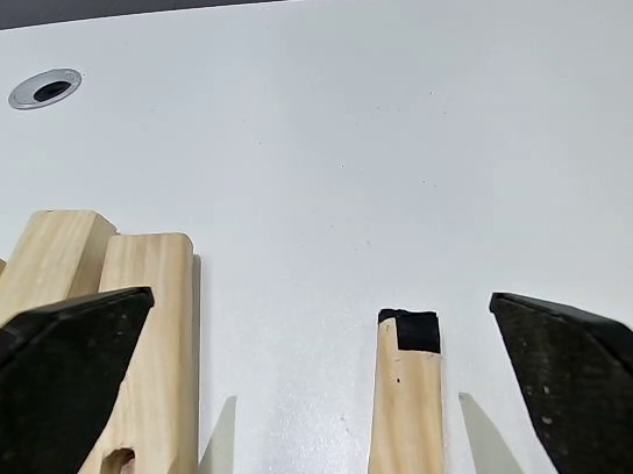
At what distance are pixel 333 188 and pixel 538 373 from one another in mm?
152

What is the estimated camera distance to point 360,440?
0.122 m

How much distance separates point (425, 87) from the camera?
26.8 centimetres

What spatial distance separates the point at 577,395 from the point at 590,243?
138 mm

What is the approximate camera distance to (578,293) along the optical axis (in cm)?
15.2

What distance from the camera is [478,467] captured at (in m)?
0.112

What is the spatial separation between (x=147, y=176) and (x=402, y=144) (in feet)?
0.532

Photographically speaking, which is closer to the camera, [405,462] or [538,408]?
[538,408]

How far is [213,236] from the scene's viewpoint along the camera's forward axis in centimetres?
19.3

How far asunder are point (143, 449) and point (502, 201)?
0.198 meters

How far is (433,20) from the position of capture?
33.4 cm

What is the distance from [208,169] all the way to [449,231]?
5.92 inches

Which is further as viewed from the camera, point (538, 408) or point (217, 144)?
point (217, 144)

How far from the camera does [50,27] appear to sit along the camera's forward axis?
15.79 inches

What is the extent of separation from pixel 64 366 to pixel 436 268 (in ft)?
0.480

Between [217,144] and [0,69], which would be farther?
[0,69]

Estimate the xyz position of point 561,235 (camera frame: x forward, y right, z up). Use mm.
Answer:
(174, 121, 1)

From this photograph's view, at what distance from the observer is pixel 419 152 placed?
8.76 inches

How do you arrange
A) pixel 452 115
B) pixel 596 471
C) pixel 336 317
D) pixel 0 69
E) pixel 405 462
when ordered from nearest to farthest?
pixel 596 471 < pixel 405 462 < pixel 336 317 < pixel 452 115 < pixel 0 69

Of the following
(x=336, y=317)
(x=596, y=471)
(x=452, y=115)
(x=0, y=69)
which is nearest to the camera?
(x=596, y=471)

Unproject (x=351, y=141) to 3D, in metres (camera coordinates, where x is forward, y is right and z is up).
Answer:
(0.236, 0.023, 0.062)

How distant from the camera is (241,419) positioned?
0.131m

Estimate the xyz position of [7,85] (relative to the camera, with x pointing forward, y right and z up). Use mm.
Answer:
(328, -271, 133)
